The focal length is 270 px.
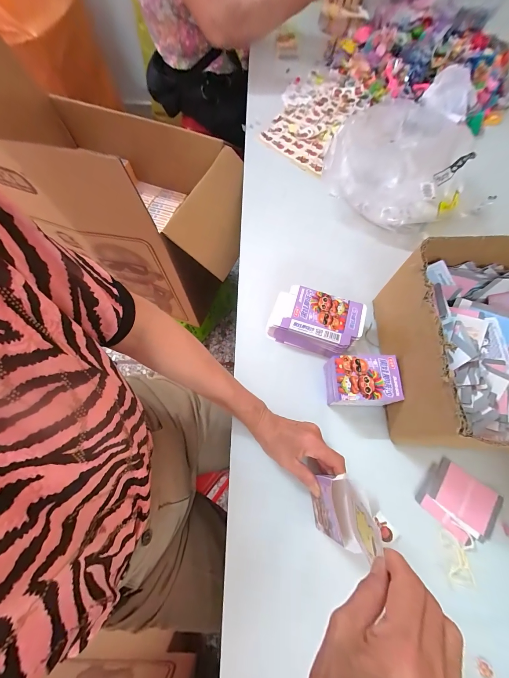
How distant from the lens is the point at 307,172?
24.93 inches

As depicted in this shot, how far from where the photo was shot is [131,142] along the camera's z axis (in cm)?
79.7

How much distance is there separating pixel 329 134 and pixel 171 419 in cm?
74.6

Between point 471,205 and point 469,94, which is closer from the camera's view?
point 471,205

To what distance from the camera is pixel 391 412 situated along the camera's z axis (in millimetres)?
410

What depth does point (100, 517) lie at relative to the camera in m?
0.257

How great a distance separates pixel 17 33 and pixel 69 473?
125.0 cm

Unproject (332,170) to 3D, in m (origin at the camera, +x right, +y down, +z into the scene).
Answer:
(0.166, -0.357, 0.562)

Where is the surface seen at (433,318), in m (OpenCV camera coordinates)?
(0.217, -0.025, 0.323)

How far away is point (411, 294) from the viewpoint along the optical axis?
0.382 metres

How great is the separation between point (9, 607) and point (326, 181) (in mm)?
737

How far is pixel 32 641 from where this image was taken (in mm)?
174

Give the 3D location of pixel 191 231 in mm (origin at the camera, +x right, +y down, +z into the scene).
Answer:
(-147, -252, 622)

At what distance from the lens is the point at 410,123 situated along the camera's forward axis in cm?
60.3

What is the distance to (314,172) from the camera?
63.0cm

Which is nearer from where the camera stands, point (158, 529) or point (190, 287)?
point (158, 529)

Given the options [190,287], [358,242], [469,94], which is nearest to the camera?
[358,242]

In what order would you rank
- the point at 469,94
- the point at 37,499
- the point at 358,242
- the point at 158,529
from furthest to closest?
the point at 469,94 → the point at 358,242 → the point at 158,529 → the point at 37,499

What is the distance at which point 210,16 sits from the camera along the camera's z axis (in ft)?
2.105

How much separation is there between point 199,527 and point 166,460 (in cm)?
16.7

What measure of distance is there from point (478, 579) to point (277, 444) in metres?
0.318

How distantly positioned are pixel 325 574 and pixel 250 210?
2.503ft

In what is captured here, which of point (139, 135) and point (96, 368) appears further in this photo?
point (139, 135)
